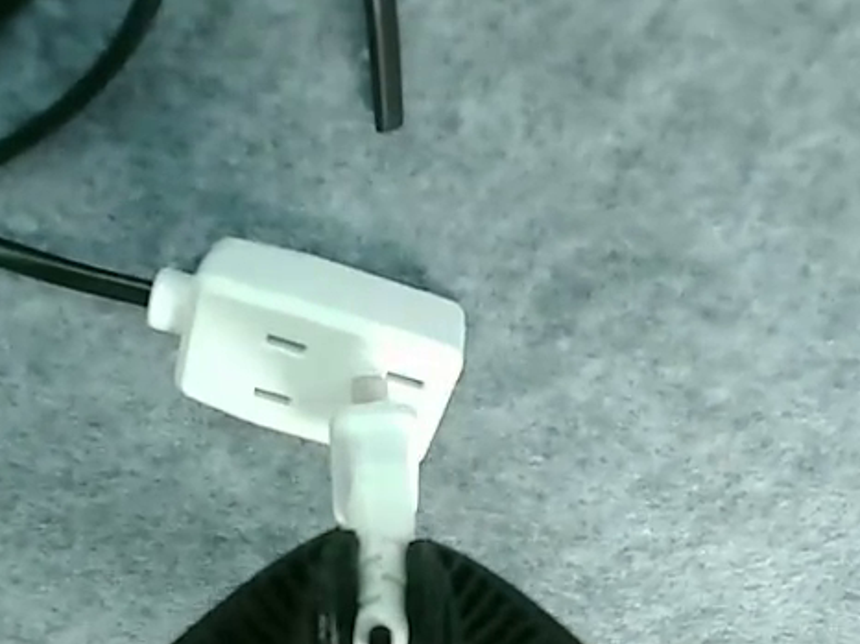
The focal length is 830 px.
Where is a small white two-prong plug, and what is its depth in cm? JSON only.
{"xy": [373, 462], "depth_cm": 13.3}
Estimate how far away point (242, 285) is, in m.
0.143
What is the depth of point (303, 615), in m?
0.108
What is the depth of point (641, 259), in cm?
15.7
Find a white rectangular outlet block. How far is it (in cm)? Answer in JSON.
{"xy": [316, 349], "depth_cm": 14.7}
